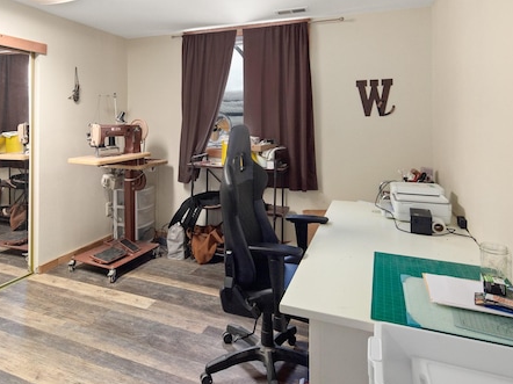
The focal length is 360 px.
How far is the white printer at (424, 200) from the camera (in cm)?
214.3
